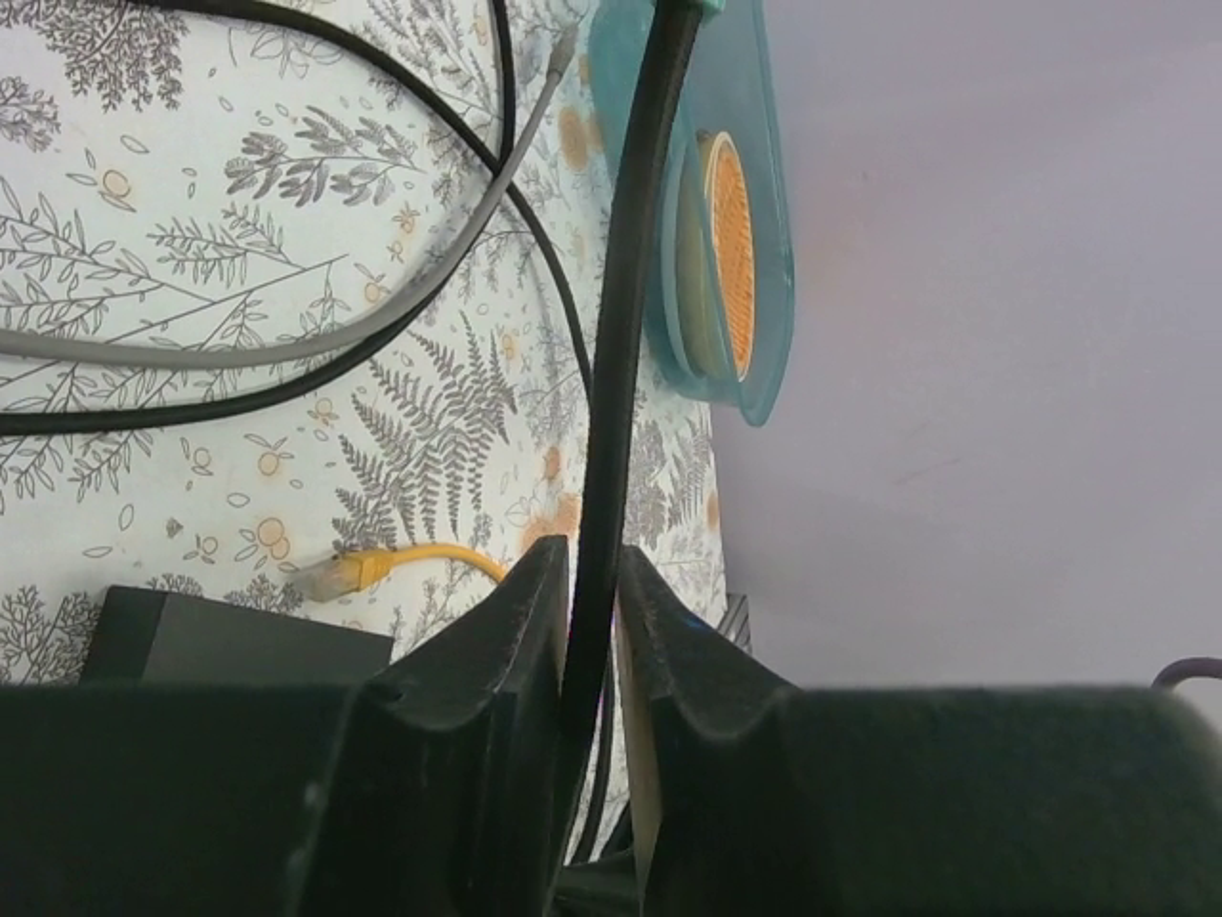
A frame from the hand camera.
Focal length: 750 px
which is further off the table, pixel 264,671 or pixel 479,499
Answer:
pixel 264,671
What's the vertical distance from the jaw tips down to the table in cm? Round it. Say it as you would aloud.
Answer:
fifteen centimetres
